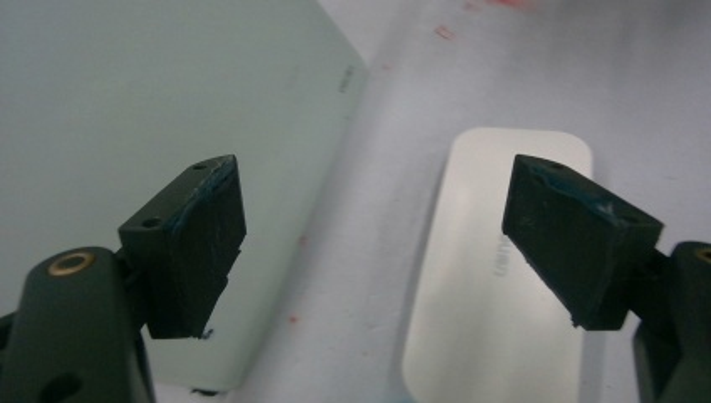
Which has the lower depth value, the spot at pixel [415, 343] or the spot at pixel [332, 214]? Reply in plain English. Between the spot at pixel [415, 343] and the spot at pixel [332, 214], the one more in the foreground is the spot at pixel [415, 343].
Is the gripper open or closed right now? It's open, with a wide gap between the fingers.
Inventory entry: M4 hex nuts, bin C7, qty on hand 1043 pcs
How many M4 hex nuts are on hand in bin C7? 1043 pcs
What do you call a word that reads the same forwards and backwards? A palindrome
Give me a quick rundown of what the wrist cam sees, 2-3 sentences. Two dark gripper fingers reach in from the left and right over a pale surface with some small red marks. A large pale greenish-gray panel-like object fills the left side, and a smaller whitish rounded slab with faint lettering lies on the right. The image is a bit blurry.
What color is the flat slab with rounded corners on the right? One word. White
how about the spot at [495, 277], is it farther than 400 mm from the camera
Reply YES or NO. NO
